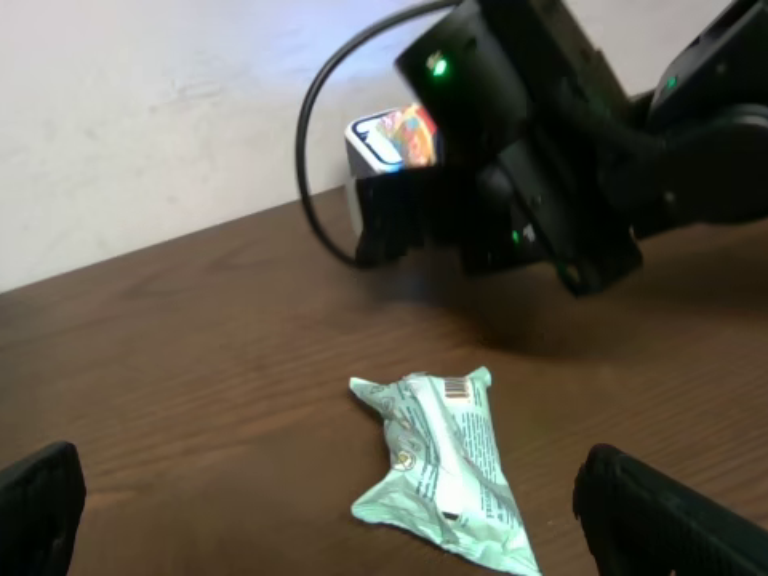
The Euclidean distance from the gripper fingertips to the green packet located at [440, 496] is 15.6 centimeters.
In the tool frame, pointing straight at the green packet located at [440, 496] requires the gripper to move down.
